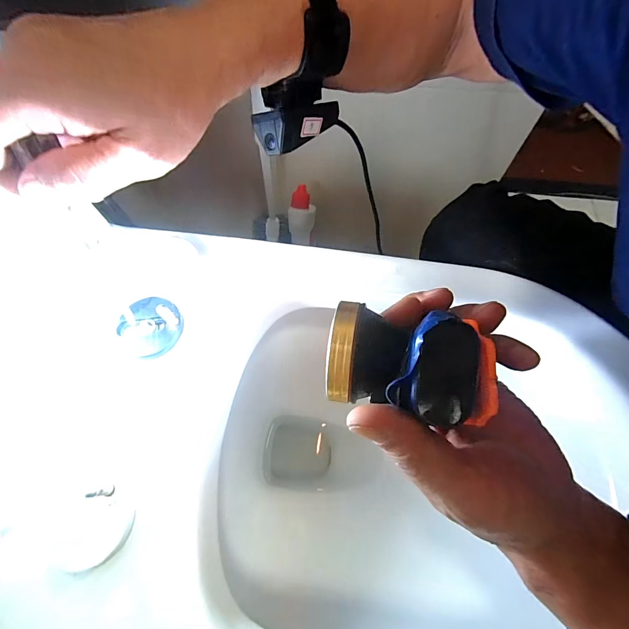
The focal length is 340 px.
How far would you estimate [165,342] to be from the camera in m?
0.296

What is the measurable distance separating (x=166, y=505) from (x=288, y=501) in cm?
17.2

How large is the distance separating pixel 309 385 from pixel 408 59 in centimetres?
34.7

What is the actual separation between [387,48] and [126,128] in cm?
19.9

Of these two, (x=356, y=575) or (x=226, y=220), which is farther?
(x=226, y=220)

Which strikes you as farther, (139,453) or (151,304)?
(151,304)

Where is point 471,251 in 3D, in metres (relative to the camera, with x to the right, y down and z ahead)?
(0.172, -0.069, 0.380)

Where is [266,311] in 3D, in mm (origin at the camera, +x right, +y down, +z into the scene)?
(-48, -3, 333)

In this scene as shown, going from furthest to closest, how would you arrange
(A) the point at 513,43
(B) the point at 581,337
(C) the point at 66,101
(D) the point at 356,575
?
(D) the point at 356,575, (B) the point at 581,337, (A) the point at 513,43, (C) the point at 66,101

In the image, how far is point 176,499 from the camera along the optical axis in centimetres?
26.0

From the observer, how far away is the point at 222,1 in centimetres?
18.9

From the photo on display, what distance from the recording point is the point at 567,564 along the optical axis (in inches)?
6.43

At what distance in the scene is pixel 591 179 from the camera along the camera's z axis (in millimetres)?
825

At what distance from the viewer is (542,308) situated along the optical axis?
1.029 ft

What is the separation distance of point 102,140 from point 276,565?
1.234 ft

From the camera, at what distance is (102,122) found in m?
0.157

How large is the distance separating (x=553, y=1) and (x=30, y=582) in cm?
50.4

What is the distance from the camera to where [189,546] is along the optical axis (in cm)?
24.6

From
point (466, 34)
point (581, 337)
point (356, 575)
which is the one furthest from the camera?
point (356, 575)

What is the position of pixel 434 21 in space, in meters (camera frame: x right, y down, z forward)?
(0.088, -0.216, 0.254)

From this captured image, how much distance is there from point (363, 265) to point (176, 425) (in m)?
0.223

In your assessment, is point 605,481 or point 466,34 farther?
point 605,481

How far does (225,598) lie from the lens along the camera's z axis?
24.0cm
